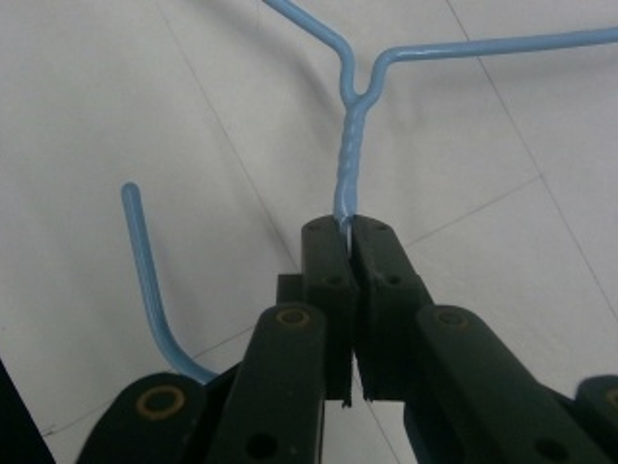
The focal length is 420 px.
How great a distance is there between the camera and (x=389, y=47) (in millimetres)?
148

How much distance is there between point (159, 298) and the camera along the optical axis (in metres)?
0.147

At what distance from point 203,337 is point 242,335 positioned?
14mm

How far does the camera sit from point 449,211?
149 mm

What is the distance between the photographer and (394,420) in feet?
0.489

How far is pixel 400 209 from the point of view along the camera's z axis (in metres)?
0.149

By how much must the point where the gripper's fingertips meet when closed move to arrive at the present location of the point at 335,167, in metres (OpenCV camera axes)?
(0.002, -0.029, 0.036)

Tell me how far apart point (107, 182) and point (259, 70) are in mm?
67

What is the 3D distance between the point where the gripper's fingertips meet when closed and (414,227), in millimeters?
48

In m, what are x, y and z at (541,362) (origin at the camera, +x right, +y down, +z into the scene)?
(0.083, 0.047, 0.150)

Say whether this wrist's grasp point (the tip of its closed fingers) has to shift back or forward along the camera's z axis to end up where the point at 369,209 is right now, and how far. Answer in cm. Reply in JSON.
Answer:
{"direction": "forward", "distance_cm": 3.6}

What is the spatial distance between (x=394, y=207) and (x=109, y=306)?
10.7cm

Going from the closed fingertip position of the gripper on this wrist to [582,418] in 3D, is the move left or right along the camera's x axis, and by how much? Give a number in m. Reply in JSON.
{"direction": "right", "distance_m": 0.029}

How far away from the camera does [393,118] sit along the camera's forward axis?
0.148 meters

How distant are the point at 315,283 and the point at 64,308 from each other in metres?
0.114

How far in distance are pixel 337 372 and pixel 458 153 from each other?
102 mm

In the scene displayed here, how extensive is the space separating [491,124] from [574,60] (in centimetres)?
3.8

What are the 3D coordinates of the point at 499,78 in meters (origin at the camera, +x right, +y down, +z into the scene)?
(0.067, -0.055, 0.149)

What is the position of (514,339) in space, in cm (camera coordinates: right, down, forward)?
(7.3, 3.8, 15.0)

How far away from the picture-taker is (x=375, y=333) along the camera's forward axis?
7.5 centimetres

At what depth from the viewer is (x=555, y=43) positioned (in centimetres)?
14.9

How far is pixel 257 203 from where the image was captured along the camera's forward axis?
0.148m
